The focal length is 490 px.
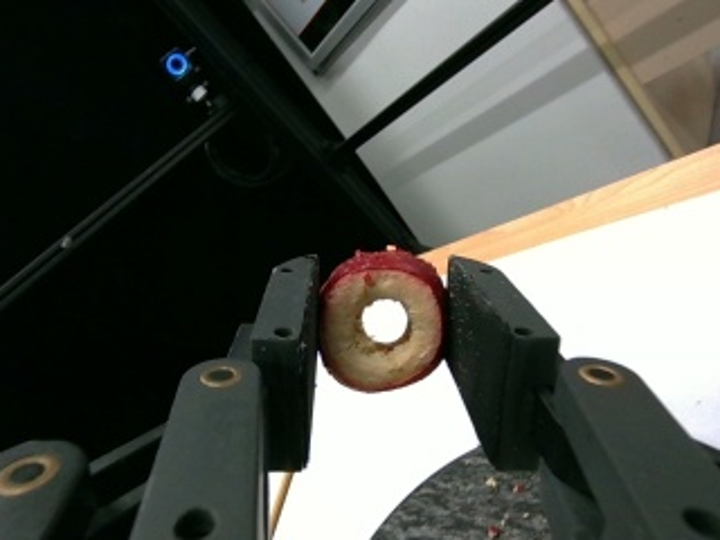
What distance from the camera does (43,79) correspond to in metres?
1.213

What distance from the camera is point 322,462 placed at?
409 millimetres

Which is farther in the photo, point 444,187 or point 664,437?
point 444,187

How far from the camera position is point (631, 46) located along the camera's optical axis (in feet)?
4.486

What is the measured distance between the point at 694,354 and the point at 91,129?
141.3 centimetres

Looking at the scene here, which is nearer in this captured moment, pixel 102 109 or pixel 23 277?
pixel 23 277

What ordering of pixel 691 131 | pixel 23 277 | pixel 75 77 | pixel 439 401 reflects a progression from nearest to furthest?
pixel 439 401
pixel 23 277
pixel 75 77
pixel 691 131

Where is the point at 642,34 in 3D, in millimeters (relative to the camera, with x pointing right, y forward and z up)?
(766, 1342, 639)

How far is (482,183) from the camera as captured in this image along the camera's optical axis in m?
1.807

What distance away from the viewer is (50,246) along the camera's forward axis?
1144 millimetres

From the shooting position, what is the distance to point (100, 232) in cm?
122.8

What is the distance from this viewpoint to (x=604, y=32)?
1374 millimetres

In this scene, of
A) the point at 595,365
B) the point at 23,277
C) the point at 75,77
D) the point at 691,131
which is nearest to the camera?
the point at 595,365

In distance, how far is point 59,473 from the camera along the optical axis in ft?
0.177

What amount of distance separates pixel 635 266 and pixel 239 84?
1.366 metres

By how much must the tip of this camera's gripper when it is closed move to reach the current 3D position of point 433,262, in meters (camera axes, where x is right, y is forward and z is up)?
(0.084, 0.490, 0.018)

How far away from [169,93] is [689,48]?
1456 millimetres

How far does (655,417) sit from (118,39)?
1.638 metres

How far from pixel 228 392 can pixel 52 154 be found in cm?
139.2

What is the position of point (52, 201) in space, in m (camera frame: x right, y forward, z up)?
(-0.757, 1.172, 0.169)

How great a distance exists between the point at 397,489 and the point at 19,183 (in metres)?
1.222

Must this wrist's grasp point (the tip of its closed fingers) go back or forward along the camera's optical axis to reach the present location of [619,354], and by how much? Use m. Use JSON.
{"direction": "forward", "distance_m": 0.159}

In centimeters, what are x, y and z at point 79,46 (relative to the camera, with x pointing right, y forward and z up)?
(-75.8, 128.7, 60.6)

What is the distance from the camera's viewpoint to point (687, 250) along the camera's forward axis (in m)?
0.294

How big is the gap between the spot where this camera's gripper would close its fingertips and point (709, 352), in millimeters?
203

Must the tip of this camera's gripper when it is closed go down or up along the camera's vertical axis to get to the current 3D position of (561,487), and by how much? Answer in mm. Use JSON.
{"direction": "down", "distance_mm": 22}

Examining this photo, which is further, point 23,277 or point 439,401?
point 23,277
